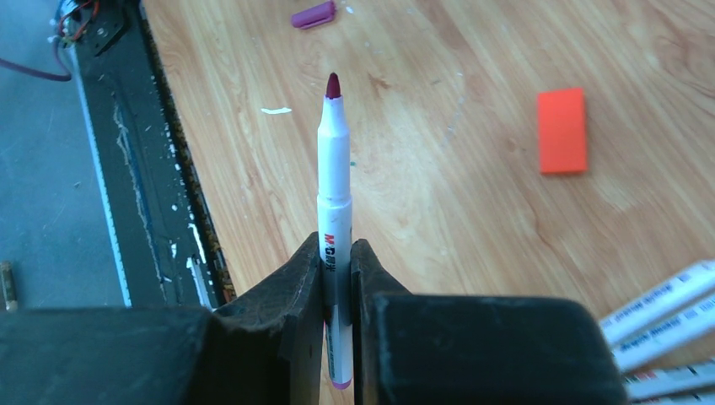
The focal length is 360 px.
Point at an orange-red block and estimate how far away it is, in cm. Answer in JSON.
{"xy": [561, 105], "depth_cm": 21.6}
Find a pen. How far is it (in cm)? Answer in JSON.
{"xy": [334, 131], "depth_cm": 9.8}
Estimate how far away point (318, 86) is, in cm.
31.1
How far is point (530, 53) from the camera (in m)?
0.238
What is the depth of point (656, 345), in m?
0.189
